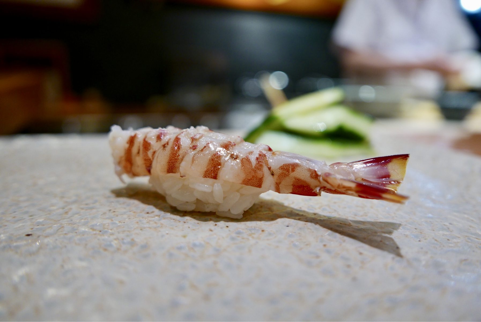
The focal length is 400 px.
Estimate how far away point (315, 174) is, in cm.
12.0
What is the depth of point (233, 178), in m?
0.123
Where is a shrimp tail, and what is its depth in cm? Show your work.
Pixel: (372, 178)
Opposite edges: (323, 190), (405, 174)
Apparent size = √((405 − 323)² + (190 − 174)²) = 84 px
Physical size ≈ 2.4 cm
Distance = focal length × physical size ÷ apparent size = 400 × 2.4 ÷ 84 = 11.4 cm
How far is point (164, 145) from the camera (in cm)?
13.3
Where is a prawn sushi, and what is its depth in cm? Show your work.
Pixel: (241, 171)
Opposite edges: (113, 158), (399, 183)
Apparent size = √((399 − 113)² + (183 − 158)²) = 287 px
Physical size ≈ 9.1 cm
Distance = focal length × physical size ÷ apparent size = 400 × 9.1 ÷ 287 = 12.7 cm
